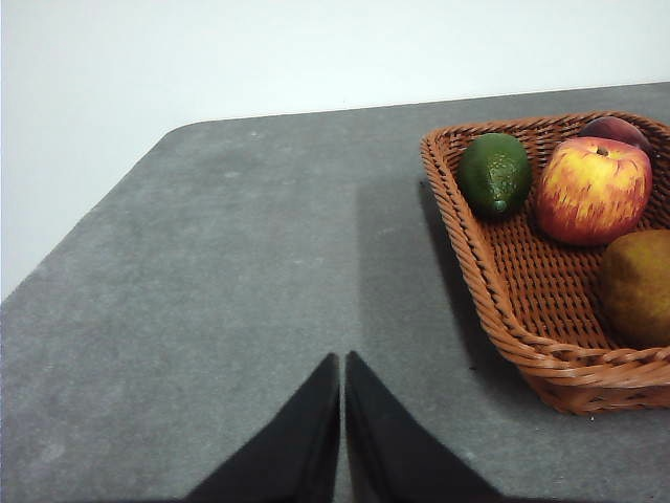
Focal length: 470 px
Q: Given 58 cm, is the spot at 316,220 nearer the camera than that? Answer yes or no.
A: Yes
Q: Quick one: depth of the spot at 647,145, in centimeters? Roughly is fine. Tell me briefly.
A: From the viewpoint of this photo, the spot at 647,145 is 36 cm away.
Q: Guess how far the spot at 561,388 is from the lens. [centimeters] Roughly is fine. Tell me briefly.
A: The distance from the camera to the spot at 561,388 is 21 cm.
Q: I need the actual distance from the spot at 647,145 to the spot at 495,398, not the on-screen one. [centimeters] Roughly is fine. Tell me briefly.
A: The real-world distance between the spot at 647,145 and the spot at 495,398 is approximately 24 cm.
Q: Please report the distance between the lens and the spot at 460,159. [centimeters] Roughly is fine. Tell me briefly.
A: From where the picture was taken, the spot at 460,159 is about 40 cm away.
